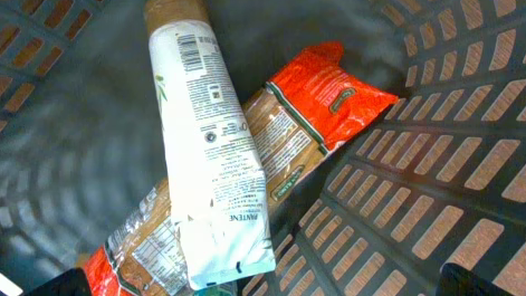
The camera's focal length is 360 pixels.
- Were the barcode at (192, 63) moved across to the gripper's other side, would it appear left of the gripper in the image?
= no
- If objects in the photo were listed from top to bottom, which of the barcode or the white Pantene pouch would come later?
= the white Pantene pouch
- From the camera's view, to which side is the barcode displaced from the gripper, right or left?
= left
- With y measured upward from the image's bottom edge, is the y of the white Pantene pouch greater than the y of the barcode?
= no
